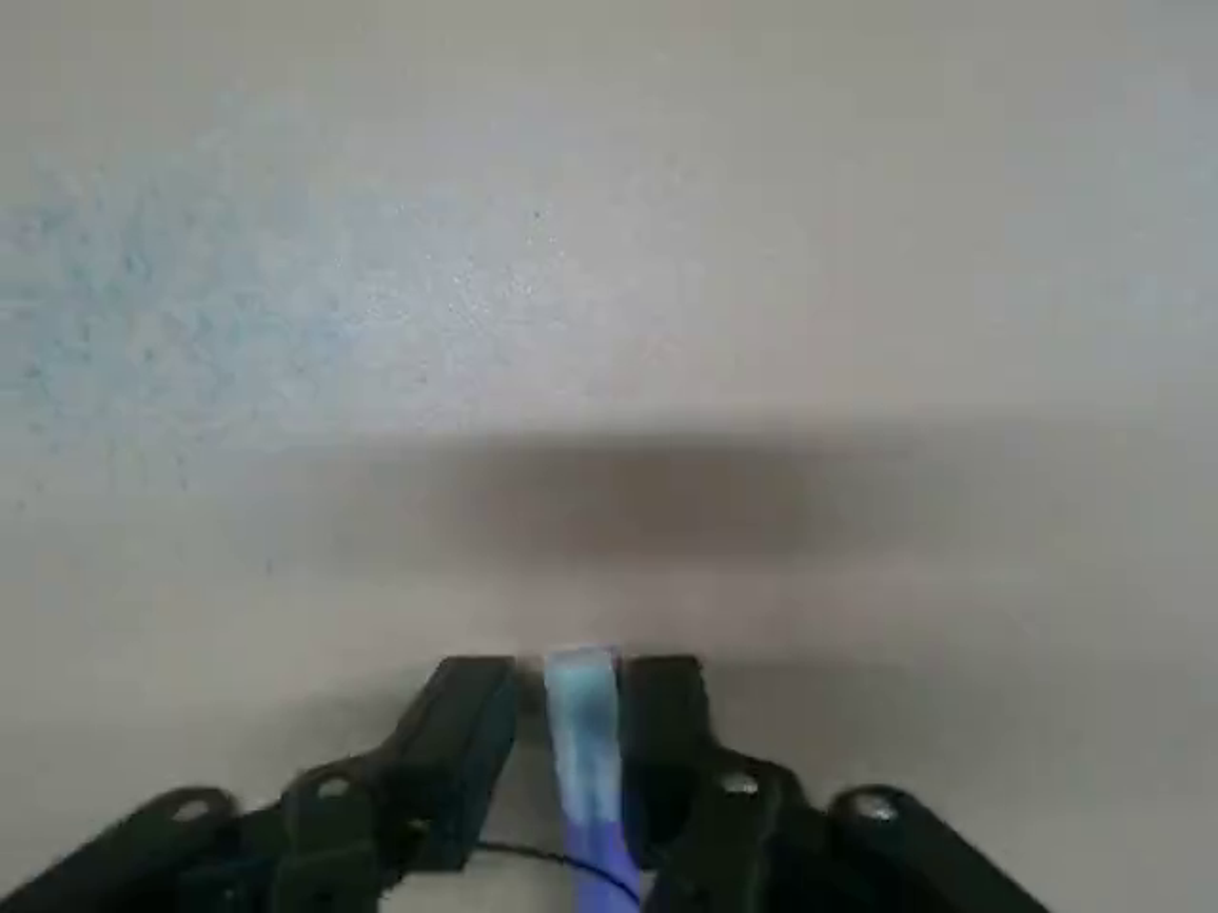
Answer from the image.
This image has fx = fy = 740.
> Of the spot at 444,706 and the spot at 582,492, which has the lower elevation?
spot at 582,492
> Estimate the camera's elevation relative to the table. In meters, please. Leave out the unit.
0.165
